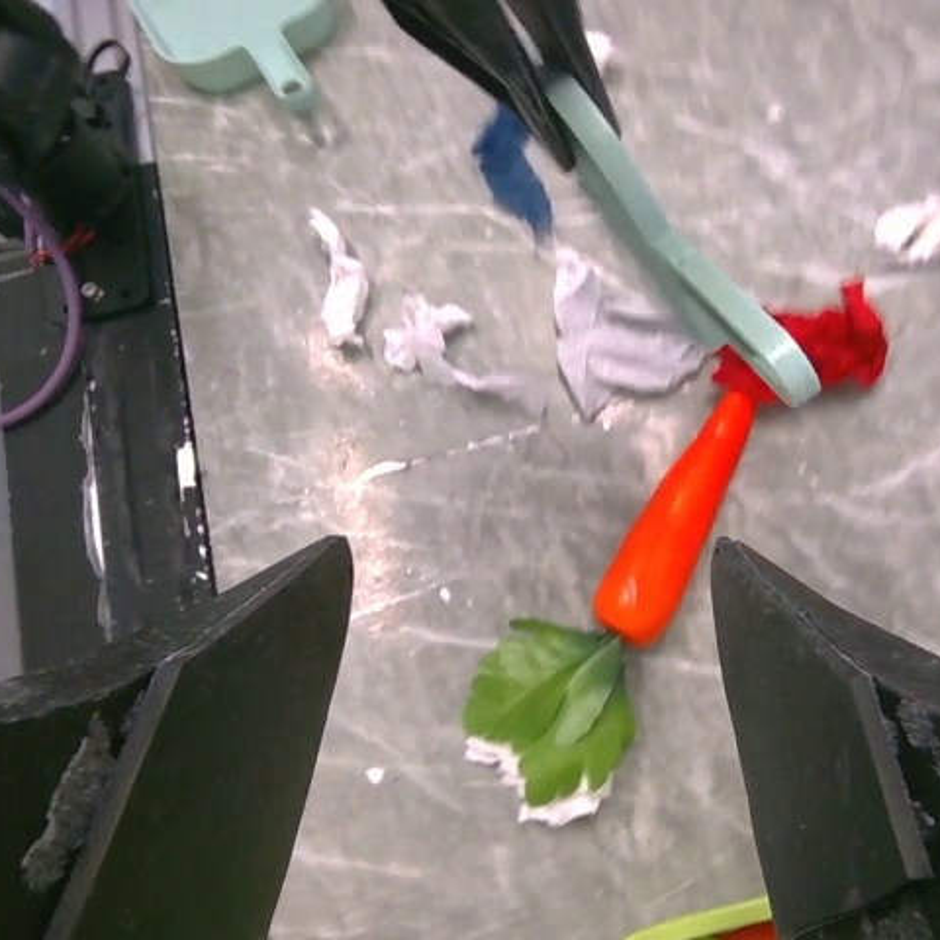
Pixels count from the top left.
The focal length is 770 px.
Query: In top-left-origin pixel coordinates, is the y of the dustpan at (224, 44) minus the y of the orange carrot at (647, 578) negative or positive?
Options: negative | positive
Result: negative
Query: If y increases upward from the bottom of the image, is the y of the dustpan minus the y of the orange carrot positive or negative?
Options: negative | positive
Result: positive
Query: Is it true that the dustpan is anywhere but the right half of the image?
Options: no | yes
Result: yes
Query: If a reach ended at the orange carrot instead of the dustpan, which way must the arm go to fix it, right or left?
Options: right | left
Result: left
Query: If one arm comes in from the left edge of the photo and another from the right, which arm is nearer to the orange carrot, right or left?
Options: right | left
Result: right
